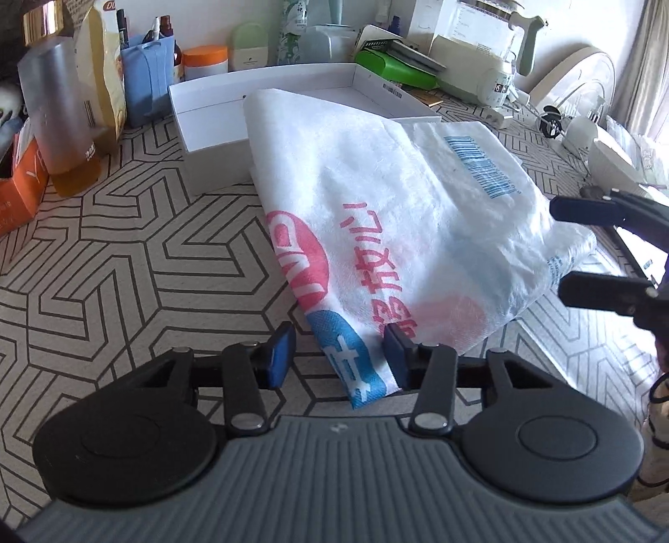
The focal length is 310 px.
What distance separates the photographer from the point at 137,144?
0.268 meters

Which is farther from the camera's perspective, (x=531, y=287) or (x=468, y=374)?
(x=531, y=287)

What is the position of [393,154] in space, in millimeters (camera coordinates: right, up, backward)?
(43, 80, -228)

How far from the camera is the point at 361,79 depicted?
39.4cm

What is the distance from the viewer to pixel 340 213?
18.1 cm

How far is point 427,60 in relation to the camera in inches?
16.64

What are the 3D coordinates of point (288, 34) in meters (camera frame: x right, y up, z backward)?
(-0.074, 0.347, -0.386)

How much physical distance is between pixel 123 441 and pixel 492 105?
63.7 cm

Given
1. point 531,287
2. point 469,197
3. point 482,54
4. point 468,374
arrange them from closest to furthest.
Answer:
point 468,374, point 531,287, point 469,197, point 482,54

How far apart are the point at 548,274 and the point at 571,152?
48.4 cm

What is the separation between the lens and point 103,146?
232 millimetres

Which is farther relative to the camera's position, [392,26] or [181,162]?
[392,26]

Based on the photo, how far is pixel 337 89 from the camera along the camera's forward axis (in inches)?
15.91

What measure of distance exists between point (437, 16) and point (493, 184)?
43.8 cm

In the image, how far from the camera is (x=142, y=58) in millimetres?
224

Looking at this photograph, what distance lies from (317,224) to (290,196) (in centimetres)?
2.1

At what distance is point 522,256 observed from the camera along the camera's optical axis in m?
0.201

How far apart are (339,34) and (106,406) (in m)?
0.506

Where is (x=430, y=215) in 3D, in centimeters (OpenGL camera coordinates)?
(6.7, 3.1, -21.5)

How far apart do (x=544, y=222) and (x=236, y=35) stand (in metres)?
0.476

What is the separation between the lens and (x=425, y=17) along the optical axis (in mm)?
430

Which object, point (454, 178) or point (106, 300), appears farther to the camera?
point (454, 178)

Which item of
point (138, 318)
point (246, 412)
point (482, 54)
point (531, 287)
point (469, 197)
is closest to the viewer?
point (246, 412)
